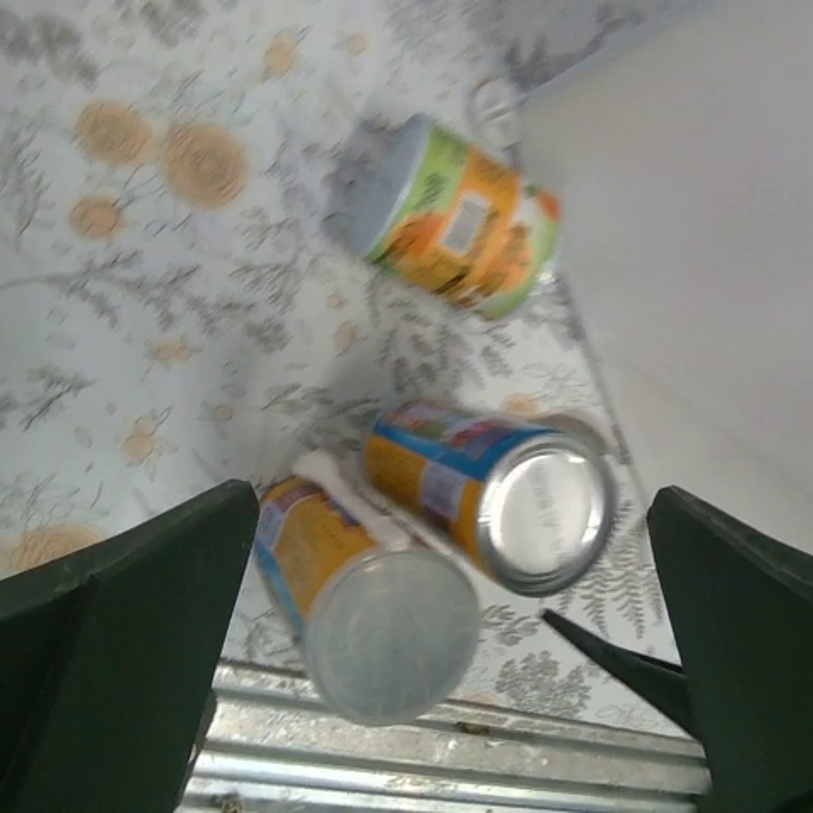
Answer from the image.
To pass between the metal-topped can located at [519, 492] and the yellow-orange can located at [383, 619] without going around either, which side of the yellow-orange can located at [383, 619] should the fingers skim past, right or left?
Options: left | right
right
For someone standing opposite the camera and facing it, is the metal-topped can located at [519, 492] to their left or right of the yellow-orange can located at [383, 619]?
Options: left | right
left
